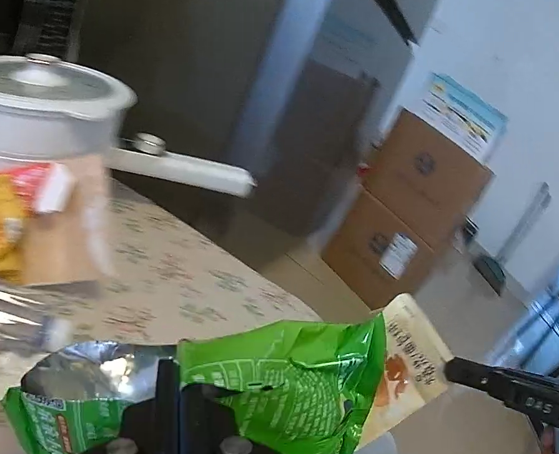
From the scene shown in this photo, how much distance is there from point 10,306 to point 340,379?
0.263 meters

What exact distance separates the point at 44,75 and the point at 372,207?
1.054m

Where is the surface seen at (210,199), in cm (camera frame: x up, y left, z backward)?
(5.1, 12.5, -69.4)

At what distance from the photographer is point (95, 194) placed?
0.309 m

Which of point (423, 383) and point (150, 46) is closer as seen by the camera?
point (423, 383)

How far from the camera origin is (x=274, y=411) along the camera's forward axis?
0.401ft

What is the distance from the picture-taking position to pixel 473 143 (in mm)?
1024

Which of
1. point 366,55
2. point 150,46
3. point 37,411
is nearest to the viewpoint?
point 37,411

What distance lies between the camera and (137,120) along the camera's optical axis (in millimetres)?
728

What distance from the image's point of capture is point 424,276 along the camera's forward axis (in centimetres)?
125.5

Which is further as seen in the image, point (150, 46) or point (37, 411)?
point (150, 46)

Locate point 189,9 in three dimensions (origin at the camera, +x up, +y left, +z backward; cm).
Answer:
(40.3, 13.6, -60.9)

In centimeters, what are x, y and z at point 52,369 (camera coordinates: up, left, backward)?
(-5.1, 8.0, -11.3)

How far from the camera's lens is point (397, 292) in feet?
3.955

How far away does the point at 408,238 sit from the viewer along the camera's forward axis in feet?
3.856

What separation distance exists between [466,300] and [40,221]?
1972 millimetres

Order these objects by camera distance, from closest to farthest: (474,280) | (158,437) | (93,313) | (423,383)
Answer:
(158,437) → (423,383) → (93,313) → (474,280)

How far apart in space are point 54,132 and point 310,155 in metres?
0.603

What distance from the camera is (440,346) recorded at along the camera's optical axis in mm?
292

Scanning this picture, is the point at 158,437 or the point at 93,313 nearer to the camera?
the point at 158,437

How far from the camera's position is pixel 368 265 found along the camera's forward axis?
126.0 centimetres

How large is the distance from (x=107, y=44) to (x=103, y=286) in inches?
23.61

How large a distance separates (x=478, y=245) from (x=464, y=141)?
5.819 feet
